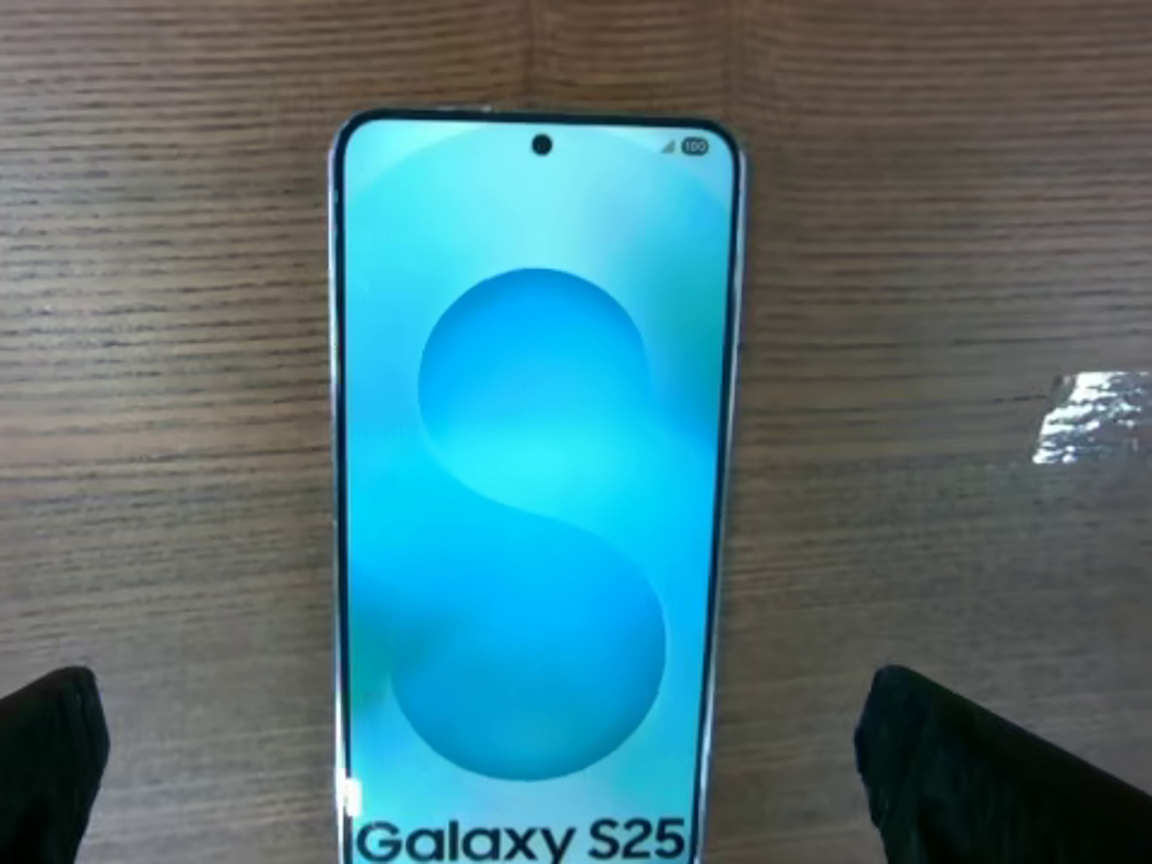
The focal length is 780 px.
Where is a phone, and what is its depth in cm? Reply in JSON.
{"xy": [538, 229], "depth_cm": 13.2}
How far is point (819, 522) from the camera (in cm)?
15.2
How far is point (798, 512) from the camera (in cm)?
15.2
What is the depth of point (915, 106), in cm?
14.2
